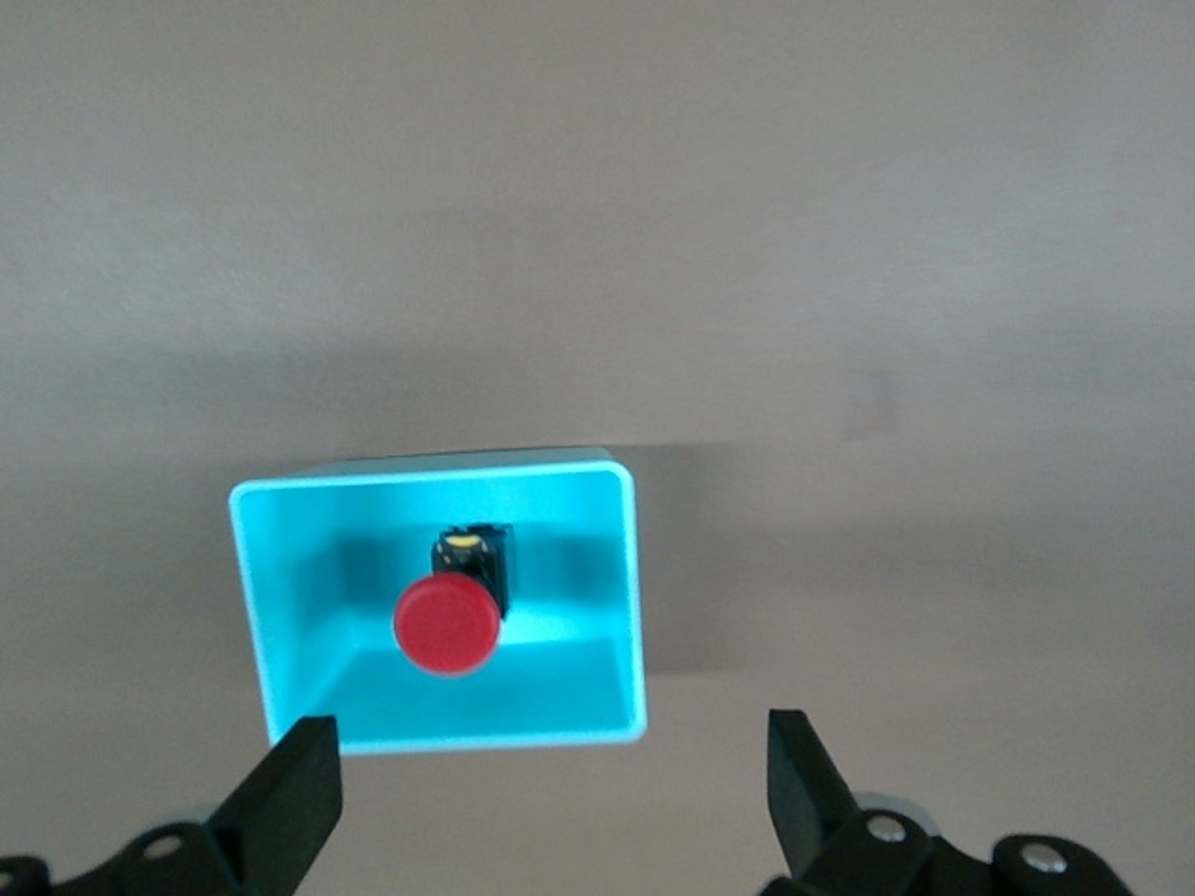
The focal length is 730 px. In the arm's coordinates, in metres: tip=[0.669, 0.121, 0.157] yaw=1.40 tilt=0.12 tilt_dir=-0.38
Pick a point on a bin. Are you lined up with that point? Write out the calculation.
Bin: pixel (626, 600)
Where the gripper would land: (589, 518)
Error right in the picture ≈ 0.017 m
Error up in the picture ≈ -0.013 m
Picture right, in the arm's axes = (cos(yaw), sin(yaw)) = (cos(1.40), sin(1.40)) = (0.170, 0.985)
Picture up, in the arm's axes = (-sin(yaw), cos(yaw)) = (-0.985, 0.170)
Move = error right · picture right + error up · picture up = 0.017 · (0.170, 0.985) + (-0.013) · (-0.985, 0.170) = (0.016, 0.015) m
Target = tip + move = (0.669, 0.121) + (0.016, 0.015) = (0.685, 0.136) m
Length of the move = √(0.016² + 0.015²) = 0.022 m
Lined up (within 0.02 m)? 0.022 ≥ 0.02, so no
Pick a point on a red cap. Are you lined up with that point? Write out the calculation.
Red cap: pixel (445, 622)
Where the gripper would land: (589, 518)
Error right in the picture ≈ -0.047 m
Error up in the picture ≈ -0.014 m
Picture right, in the arm's axes = (cos(yaw), sin(yaw)) = (cos(1.40), sin(1.40)) = (0.170, 0.985)
Picture up, in the arm's axes = (-sin(yaw), cos(yaw)) = (-0.985, 0.170)
Move = error right · picture right + error up · picture up = -0.047 · (0.170, 0.985) + (-0.014) · (-0.985, 0.170) = (0.006, -0.049) m
Target = tip + move = (0.669, 0.121) + (0.006, -0.049) = (0.675, 0.072) m
Length of the move = √(0.006² + (-0.049)²) = 0.049 m
Lined up (within 0.02 m)? 0.049 ≥ 0.02, so no
